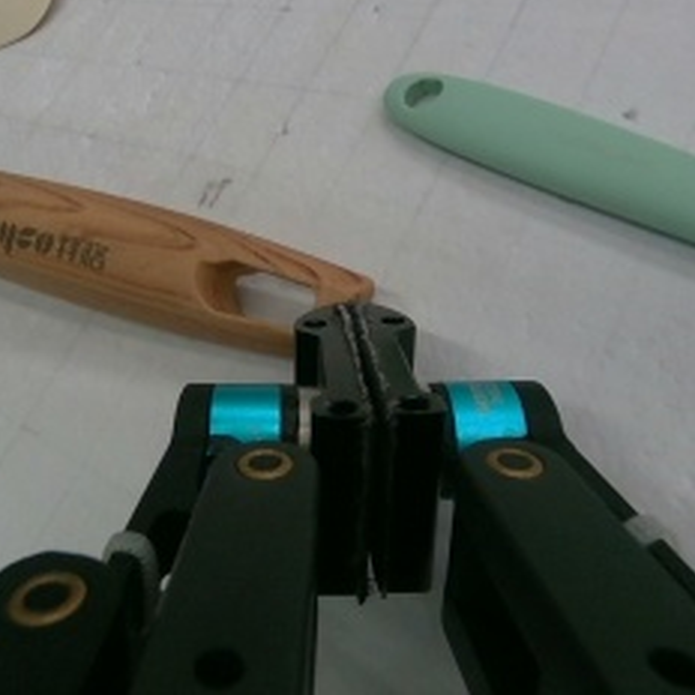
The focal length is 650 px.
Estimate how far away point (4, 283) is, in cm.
15.8
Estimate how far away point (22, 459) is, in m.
0.132
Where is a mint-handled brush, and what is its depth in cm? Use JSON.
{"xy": [531, 139], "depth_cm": 11.3}
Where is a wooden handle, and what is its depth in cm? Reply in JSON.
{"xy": [133, 259], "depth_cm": 12.3}
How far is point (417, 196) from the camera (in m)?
0.124
